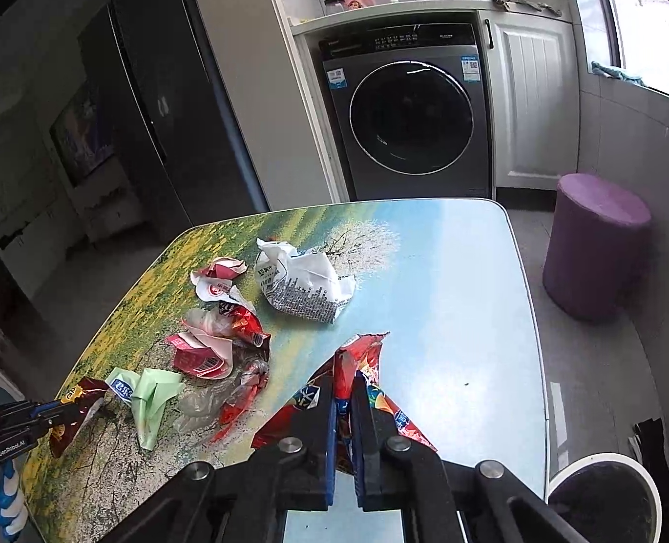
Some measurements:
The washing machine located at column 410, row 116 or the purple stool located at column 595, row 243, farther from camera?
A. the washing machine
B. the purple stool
A
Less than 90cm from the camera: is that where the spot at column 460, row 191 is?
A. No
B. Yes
A
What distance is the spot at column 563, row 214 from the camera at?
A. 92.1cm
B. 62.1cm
B
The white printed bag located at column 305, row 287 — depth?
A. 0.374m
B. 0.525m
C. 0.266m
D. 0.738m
C
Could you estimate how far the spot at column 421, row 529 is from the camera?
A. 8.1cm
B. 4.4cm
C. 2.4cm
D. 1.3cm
B
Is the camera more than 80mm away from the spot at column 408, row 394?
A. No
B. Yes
B
